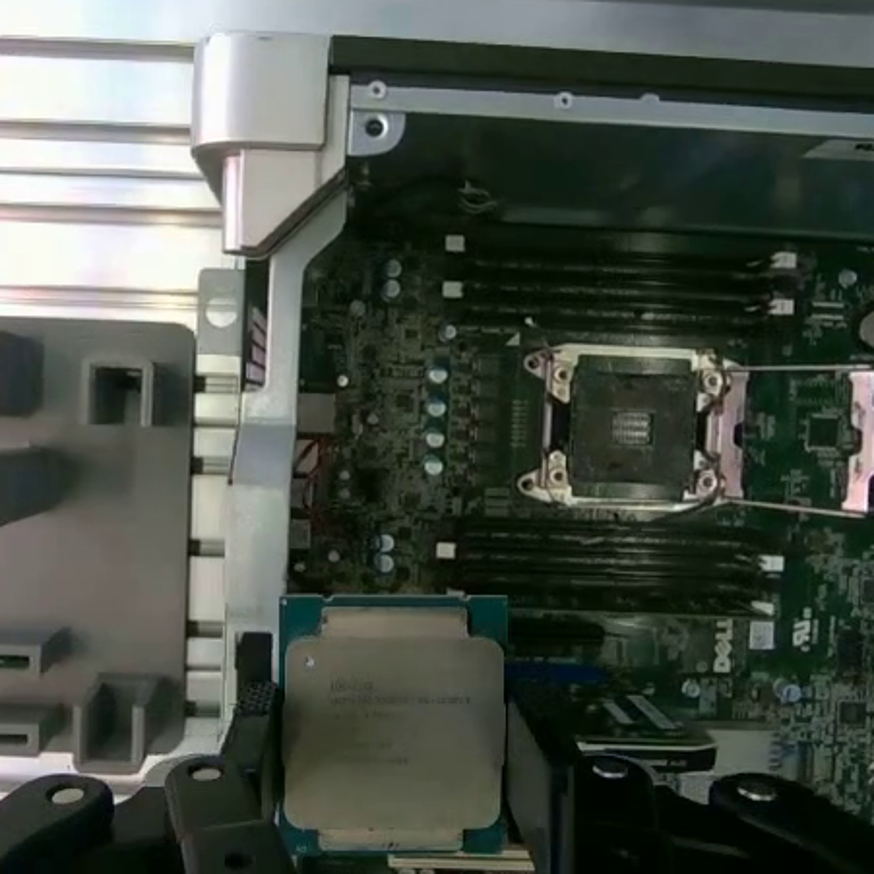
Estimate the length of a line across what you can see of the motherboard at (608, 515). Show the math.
Actual size ≈ 21.8 cm
Endpoints: (594, 736), (626, 237)
Apparent size = √((626 − 594)² + (736 − 237)²) = 500 px
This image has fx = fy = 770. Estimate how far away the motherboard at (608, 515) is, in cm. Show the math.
Distance = focal length × actual size ÷ apparent size = 770 × 21.8 ÷ 500 = 33.6 cm
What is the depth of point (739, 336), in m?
0.357
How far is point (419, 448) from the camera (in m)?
0.356
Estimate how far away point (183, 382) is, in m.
0.366
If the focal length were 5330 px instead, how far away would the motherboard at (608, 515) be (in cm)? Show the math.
Distance = focal length × actual size ÷ apparent size = 5330 × 21.8 ÷ 500 = 232.4 cm
